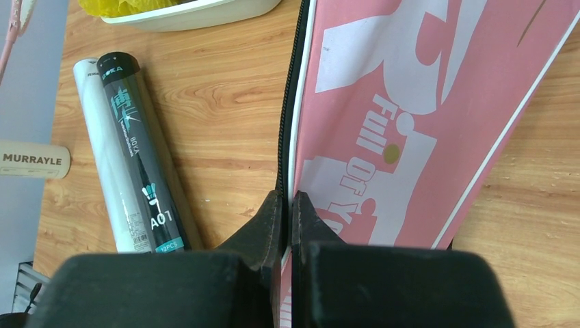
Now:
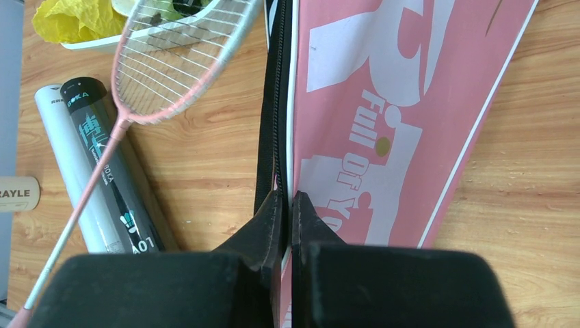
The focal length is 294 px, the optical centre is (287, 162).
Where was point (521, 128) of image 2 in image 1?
[572, 124]
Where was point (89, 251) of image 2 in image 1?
[111, 222]
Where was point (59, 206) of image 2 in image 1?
[87, 176]
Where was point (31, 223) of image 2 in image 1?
[60, 191]
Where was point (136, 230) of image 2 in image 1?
[156, 203]
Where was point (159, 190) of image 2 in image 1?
[181, 167]
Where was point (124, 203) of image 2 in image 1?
[147, 176]
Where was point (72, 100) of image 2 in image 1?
[107, 73]
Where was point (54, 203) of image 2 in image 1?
[82, 173]
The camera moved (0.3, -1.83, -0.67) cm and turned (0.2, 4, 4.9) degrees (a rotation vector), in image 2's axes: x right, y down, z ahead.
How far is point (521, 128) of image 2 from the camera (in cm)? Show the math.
In image 1: (572, 124)
Lens distortion: small
Corrected for the turn = (572, 124) rotated by (-0.2, -4, -4.9) degrees = (531, 105)
Parallax in y = 105 - 128 = -23 px
Pixels from centre = 105 - 162 = -57 px
Depth = (focal length * move down - pixels from centre * move ahead) / parallax = (294 * (-1.83) - (-57) * (-0.67)) / (-23) = (-538.02 - 38.19) / (-23) = -576.21 / (-23) = 25.1 cm
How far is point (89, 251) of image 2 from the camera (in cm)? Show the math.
In image 1: (111, 222)
Lens distortion: small
Corrected for the turn = (111, 222) rotated by (-0.2, -4, -4.9) degrees = (88, 242)
Parallax in y = 242 - 251 = -9 px, too small to triangulate
Depth by eye ~ 42.0 cm
